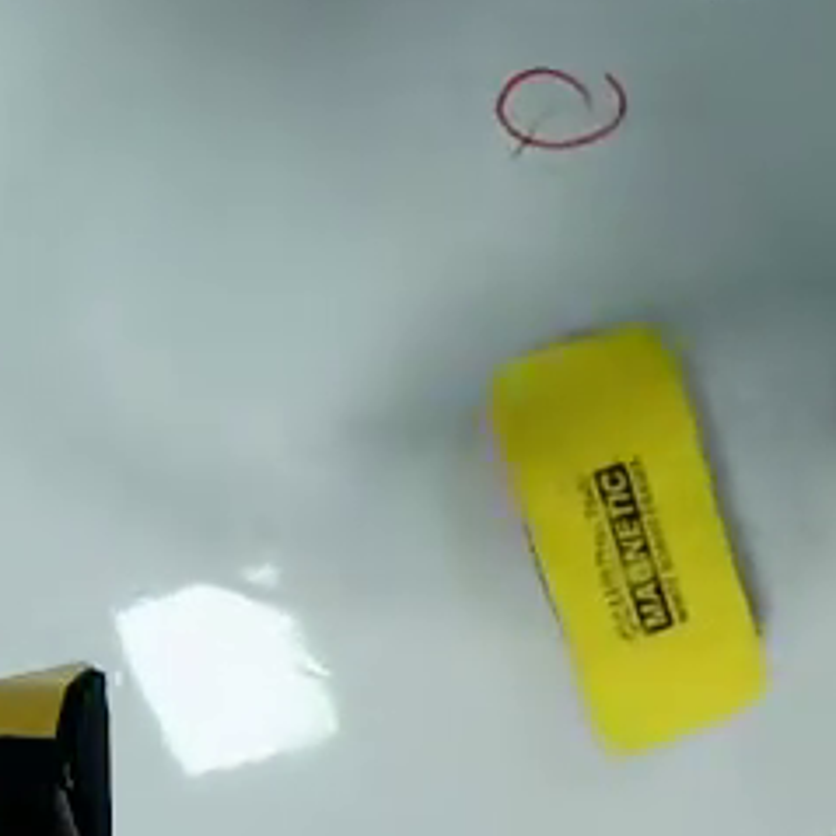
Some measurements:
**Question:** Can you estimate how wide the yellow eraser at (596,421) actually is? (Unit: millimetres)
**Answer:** 49 millimetres

